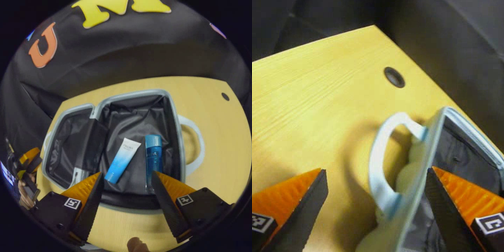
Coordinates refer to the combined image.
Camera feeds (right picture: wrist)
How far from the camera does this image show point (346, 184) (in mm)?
211

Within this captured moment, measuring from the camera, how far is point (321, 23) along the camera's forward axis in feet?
1.72

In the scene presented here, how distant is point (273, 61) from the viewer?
0.23m

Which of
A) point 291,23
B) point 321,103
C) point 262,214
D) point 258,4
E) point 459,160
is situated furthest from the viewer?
point 291,23

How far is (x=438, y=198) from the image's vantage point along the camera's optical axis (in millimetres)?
118

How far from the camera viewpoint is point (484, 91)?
0.47 metres

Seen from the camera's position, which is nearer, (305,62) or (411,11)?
(305,62)

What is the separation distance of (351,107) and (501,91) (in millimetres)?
397

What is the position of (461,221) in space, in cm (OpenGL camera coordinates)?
(3.8, -5.4, -8.3)

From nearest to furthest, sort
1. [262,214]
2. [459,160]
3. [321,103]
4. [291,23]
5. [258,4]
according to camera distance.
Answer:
[262,214]
[321,103]
[459,160]
[258,4]
[291,23]

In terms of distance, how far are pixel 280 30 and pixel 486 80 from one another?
0.61m

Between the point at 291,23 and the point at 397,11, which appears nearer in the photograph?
the point at 397,11

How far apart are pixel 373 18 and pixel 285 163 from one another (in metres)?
0.47

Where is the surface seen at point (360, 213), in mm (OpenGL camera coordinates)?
(-18, -107, -201)

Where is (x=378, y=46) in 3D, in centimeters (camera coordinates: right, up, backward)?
(0.1, 19.9, -42.3)

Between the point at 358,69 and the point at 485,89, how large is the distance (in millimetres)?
336

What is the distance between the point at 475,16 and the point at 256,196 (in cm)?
51.0

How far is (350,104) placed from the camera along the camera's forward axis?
277 mm

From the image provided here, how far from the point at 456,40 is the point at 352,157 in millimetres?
389

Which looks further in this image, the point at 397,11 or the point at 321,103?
the point at 397,11

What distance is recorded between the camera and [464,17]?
376 millimetres

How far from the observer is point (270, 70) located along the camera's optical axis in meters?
0.22

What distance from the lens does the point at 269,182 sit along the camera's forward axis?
0.16 meters
